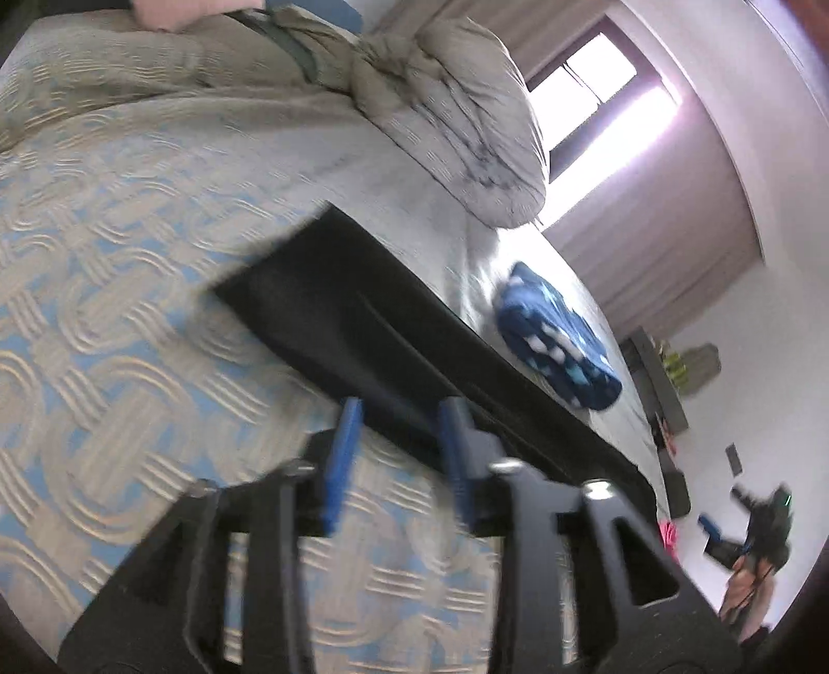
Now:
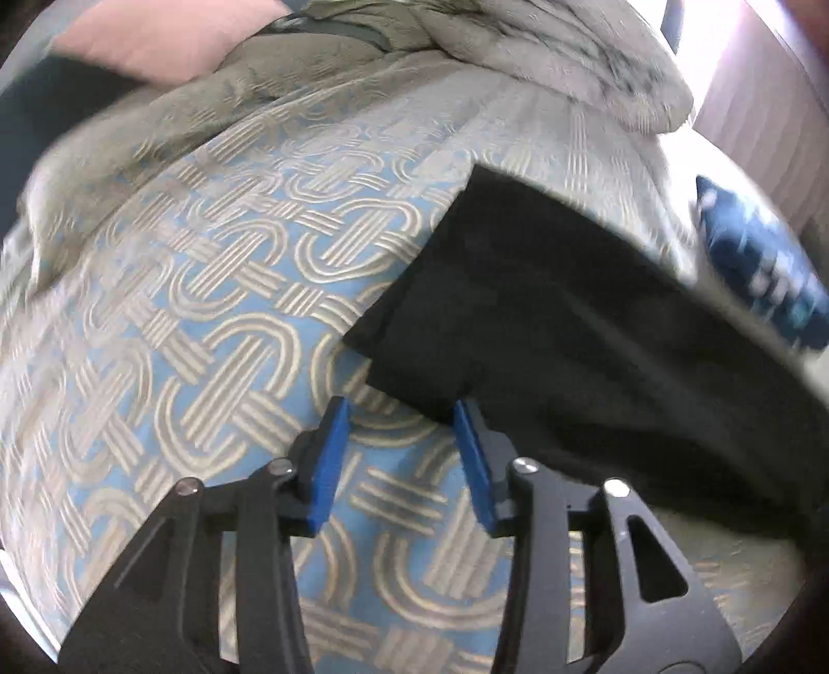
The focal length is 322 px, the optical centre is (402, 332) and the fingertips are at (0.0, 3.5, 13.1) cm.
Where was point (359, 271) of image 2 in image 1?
[228, 249]
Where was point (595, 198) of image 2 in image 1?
[409, 258]
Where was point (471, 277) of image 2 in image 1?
[309, 290]
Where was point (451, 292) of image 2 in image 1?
[294, 295]
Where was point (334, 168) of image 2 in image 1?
[230, 169]
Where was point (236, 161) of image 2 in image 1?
[162, 129]
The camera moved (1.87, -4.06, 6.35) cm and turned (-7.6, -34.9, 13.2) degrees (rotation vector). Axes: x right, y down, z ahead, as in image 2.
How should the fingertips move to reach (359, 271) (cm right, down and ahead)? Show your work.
Same point in image 1: (228, 249)
Lens distortion: too large to triangulate
Depth ~ 16.8 cm
Right of the camera = (x - centre x) * depth / focal length = (359 - 402) * 16.8 / 322 = -2.2 cm
Down from the camera = (y - centre y) * depth / focal length = (271 - 332) * 16.8 / 322 = -3.2 cm
From the fingertips = (right, down, depth) - fingertips = (-2.2, -3.2, 16.8) - (0.0, 3.5, 13.1) = (-2.2, -6.7, 3.7) cm
Between the fingers? no
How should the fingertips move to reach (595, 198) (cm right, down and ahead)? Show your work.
Same point in image 1: (409, 258)
Lens distortion: too large to triangulate
Depth ~ 23.8 cm
Right of the camera ~ 17.7 cm
Down from the camera ~ -12.3 cm
From the fingertips = (right, down, depth) - fingertips = (17.7, -12.3, 23.8) - (0.0, 3.5, 13.1) = (17.7, -15.8, 10.7) cm
Between the fingers? no
